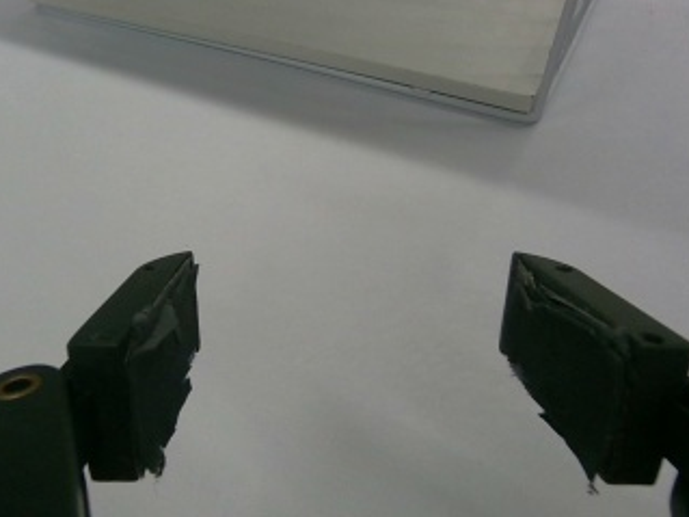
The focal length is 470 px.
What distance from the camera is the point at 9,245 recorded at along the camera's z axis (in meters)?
0.22

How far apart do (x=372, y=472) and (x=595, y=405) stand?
0.319 feet

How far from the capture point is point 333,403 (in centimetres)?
16.8

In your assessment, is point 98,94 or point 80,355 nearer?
point 80,355

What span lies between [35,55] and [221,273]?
256 millimetres

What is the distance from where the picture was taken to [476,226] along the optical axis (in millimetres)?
206

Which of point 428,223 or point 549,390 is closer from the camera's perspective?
point 549,390

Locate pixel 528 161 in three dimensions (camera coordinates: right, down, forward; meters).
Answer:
(0.085, -0.045, 0.224)

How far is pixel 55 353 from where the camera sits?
0.19 metres

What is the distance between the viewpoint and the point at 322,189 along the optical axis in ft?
0.74

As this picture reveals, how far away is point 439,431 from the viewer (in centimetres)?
16.1

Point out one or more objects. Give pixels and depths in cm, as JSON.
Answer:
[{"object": "shelf", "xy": [340, 48], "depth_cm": 26.1}]

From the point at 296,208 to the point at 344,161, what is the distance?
0.04m

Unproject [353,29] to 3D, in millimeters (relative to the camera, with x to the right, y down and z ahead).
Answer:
(5, -133, 272)

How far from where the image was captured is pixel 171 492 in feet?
0.51

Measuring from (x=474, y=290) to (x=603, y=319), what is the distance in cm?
11.5

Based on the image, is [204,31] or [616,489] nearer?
[616,489]

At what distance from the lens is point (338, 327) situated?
0.18 m
